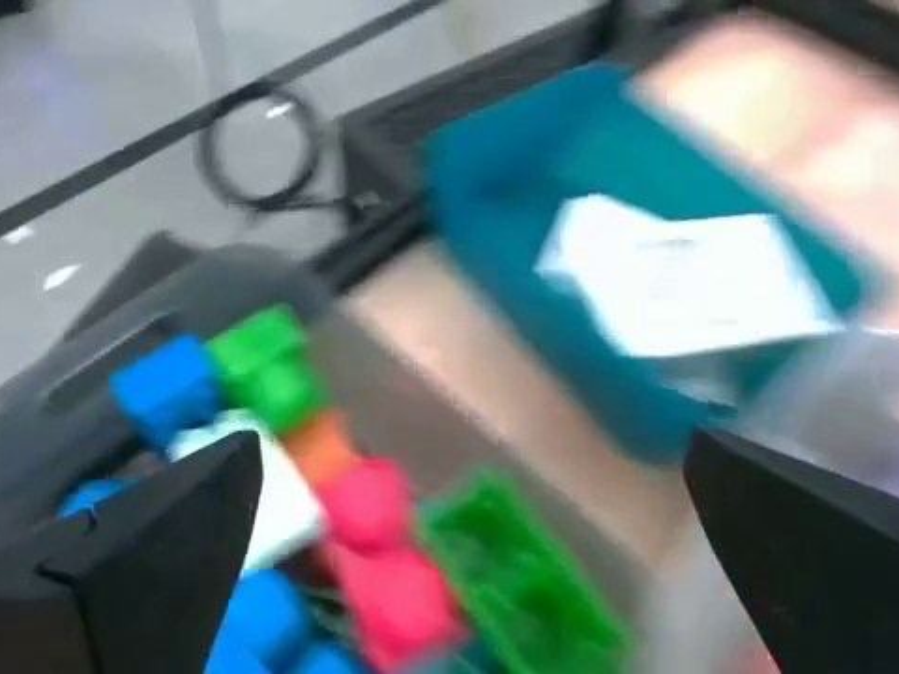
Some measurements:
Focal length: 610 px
Prompt: Calculate the gripper-frame translation, excluding approach, that aligns the gripper with the green brick at 547,626. Use m. Leave out the unit. Count left and up as positive.
Response: (-0.028, -0.080)

Prompt: How far forward must the end effector still travel before its fingertips draw level with the green brick at 547,626, in m? Leave out the unit.
Response: 0.038

